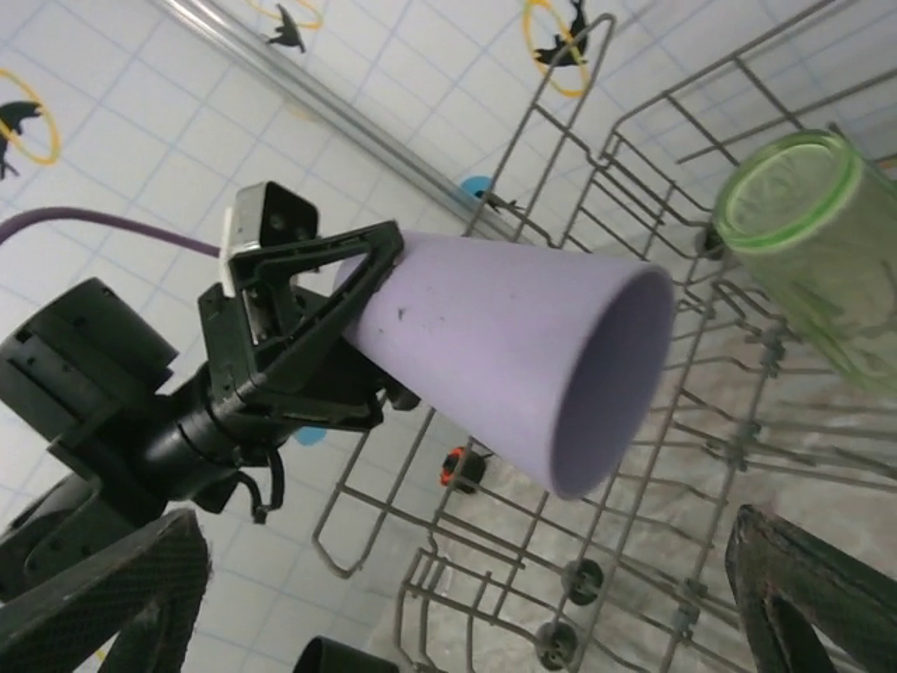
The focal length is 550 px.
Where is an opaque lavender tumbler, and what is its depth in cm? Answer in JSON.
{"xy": [534, 344], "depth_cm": 16.4}
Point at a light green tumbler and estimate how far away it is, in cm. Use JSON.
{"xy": [805, 213], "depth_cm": 22.8}
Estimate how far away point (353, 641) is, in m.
0.76
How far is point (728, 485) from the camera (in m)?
0.36
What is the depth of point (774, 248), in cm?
23.7
